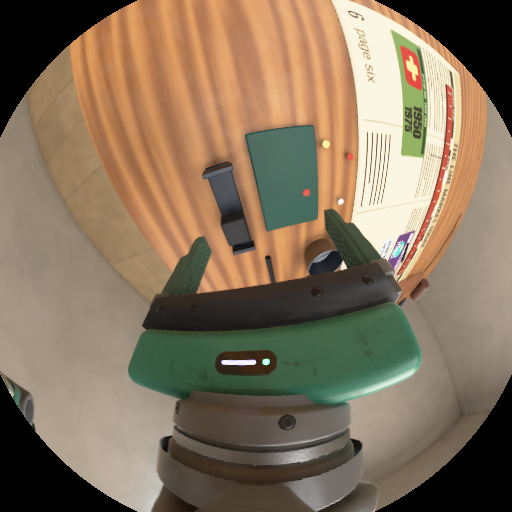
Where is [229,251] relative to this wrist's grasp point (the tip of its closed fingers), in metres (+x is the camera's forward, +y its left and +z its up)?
(0.276, 0.075, -0.011)

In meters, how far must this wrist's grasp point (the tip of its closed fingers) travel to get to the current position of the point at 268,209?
0.212

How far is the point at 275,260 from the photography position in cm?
47.8

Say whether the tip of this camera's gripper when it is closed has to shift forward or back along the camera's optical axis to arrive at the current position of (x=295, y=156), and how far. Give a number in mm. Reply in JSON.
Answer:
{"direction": "forward", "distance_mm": 122}

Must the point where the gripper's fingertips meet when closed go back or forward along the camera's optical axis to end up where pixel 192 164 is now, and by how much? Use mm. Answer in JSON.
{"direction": "forward", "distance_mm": 114}

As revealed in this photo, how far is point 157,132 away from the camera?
0.677ft

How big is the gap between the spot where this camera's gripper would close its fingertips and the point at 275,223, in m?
0.233

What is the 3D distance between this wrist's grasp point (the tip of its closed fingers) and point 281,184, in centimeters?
20.4

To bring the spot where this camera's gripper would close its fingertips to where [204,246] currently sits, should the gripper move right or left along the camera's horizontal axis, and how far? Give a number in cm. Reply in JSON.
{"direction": "left", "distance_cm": 5.5}

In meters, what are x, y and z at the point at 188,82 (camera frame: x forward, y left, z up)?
(0.156, 0.110, 0.282)

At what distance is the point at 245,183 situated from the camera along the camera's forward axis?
31.2cm

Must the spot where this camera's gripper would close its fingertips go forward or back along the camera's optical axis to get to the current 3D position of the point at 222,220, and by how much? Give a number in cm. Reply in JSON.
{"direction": "forward", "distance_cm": 14.8}

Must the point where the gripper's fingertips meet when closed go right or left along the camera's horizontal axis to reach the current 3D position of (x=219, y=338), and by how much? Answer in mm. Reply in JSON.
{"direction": "left", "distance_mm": 20}

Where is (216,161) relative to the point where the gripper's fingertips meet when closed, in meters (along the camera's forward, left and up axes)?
(0.120, 0.079, 0.150)

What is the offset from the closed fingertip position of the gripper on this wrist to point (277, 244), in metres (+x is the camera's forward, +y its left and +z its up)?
(0.286, -0.048, 0.008)

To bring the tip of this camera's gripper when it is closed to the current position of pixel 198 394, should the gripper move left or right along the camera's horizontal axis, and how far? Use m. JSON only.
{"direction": "left", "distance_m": 0.024}

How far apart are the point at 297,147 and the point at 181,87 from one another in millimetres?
235

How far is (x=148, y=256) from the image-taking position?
4.234ft

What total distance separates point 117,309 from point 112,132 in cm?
166.6

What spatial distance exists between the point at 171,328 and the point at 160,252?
1.289 feet
